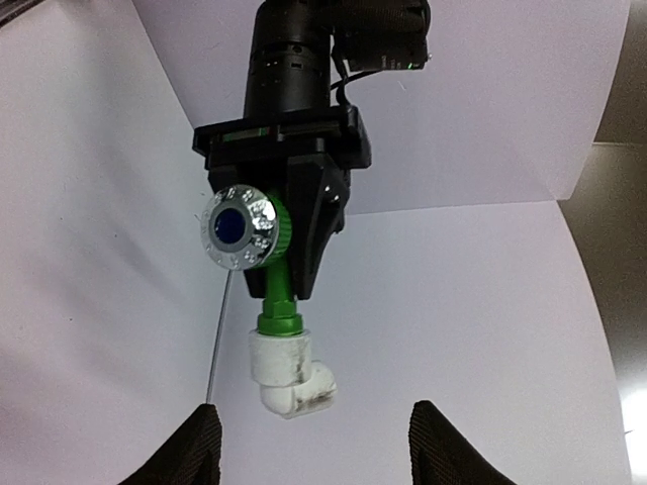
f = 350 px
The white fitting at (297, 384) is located ten centimetres from the end effector's fingertips.
